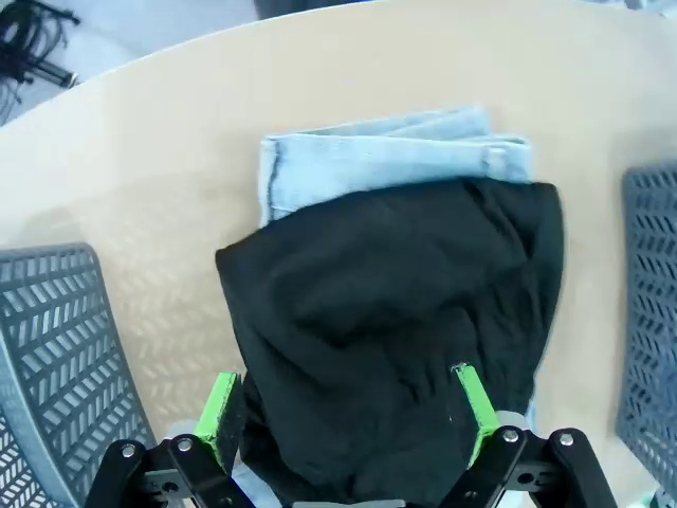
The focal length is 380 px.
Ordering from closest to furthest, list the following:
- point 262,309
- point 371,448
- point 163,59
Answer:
1. point 262,309
2. point 371,448
3. point 163,59

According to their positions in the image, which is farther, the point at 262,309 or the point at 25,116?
the point at 25,116

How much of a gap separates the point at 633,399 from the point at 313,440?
0.31m

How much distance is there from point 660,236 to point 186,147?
0.37 metres

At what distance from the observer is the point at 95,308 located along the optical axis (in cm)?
24.4

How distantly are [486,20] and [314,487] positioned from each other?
36.8cm

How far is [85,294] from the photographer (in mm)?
235

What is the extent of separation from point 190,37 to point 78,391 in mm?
1195

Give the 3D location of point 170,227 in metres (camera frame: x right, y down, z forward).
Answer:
(-0.120, -0.021, 0.259)

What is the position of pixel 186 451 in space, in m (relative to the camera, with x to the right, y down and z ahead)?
(-0.039, 0.050, 0.084)

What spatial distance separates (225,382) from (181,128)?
0.20 meters

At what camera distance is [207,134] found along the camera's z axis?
0.25 metres

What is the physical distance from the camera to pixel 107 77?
24.2 cm

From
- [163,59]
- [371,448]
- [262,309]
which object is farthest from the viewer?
[163,59]

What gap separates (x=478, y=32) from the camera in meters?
0.24

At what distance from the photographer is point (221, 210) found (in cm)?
25.8

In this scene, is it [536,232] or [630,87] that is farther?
[630,87]

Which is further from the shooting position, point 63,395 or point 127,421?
point 127,421

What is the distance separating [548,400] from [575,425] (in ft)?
0.19

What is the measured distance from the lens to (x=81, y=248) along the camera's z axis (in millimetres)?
243

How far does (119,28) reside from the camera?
40.06 inches

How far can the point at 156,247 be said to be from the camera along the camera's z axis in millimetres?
260

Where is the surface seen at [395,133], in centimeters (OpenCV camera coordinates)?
(3.7, -7.6, 23.1)
